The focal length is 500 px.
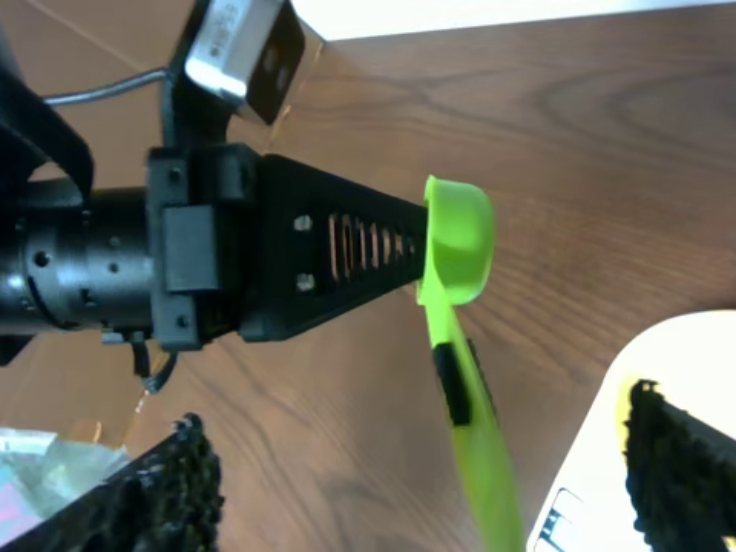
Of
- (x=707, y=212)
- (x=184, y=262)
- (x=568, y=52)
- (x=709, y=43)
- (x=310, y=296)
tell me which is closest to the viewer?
(x=184, y=262)

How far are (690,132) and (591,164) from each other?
0.082 meters

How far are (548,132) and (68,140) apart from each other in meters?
0.428

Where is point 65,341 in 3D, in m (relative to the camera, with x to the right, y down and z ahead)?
(-0.472, 0.102, 0.809)

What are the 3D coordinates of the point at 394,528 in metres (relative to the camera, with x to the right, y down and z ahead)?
(0.025, 0.231, 0.455)

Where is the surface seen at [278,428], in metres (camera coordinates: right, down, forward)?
(-0.108, 0.187, 0.618)

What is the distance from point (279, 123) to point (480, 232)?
80.0 centimetres

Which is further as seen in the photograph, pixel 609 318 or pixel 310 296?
pixel 609 318

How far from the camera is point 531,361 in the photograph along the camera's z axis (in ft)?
1.368

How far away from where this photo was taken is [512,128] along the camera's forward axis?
1.705ft

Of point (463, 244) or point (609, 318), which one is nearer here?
point (463, 244)

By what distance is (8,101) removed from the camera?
167mm

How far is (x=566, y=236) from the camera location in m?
0.433

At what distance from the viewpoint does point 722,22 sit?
1.299 ft

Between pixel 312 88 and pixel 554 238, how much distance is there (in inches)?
23.08

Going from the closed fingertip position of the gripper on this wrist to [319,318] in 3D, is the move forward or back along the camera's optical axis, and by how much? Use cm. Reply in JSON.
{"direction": "forward", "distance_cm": 8.6}

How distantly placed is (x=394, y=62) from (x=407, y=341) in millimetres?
428

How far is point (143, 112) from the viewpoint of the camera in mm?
769

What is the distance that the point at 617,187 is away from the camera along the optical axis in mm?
414

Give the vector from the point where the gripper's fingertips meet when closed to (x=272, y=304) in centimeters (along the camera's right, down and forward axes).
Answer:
(-3.9, -2.4, 8.1)

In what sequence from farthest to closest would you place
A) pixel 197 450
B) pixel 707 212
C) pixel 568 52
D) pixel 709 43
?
pixel 568 52 → pixel 709 43 → pixel 707 212 → pixel 197 450

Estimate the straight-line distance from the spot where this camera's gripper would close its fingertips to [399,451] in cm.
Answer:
41.0

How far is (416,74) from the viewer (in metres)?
0.673

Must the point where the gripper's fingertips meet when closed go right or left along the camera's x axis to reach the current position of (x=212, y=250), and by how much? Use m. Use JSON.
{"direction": "left", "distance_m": 0.053}

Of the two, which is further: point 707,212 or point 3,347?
point 707,212

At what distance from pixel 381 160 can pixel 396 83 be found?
0.410ft

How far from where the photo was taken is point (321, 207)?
0.587 feet
